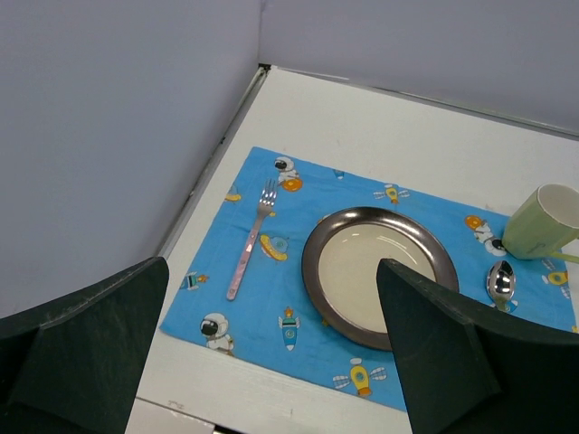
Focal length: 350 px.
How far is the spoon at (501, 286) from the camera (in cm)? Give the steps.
Physical size ≈ 3.7 cm
Edge pixels: (487, 286), (514, 286)
Size in pixels = 514 - 487 = 27 px
Depth = focal length · physical size / size in pixels = 350 · 3.7 / 27 = 48.0 cm
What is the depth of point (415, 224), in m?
0.547
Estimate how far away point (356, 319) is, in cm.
46.8
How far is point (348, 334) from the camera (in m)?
0.441
